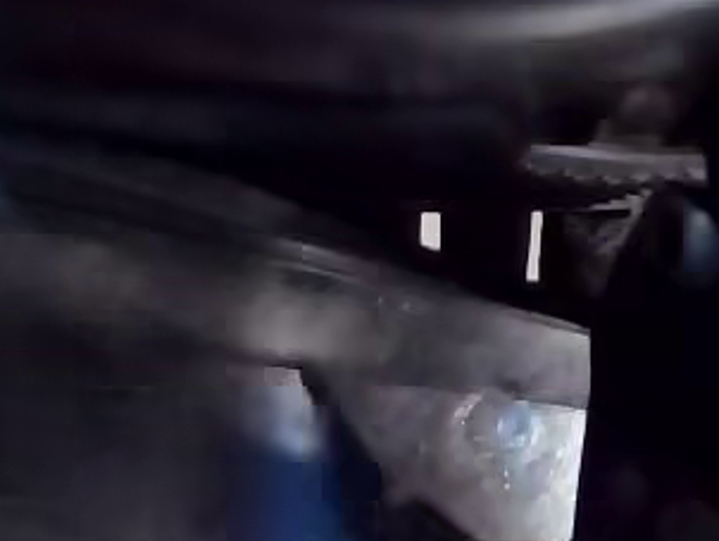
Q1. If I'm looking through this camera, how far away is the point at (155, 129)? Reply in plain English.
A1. The camera is 2.7 inches from the point at (155, 129).

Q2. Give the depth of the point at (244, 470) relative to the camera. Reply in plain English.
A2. That's 3.0 inches.

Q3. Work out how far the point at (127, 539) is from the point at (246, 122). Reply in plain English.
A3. It's about 1.8 inches.

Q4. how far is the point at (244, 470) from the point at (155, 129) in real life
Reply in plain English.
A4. Approximately 1.4 inches.

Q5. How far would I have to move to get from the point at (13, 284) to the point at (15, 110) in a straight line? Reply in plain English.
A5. approx 0.7 inches

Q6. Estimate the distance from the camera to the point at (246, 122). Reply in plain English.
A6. That's 2.5 inches.

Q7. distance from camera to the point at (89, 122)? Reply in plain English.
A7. About 2.7 inches.

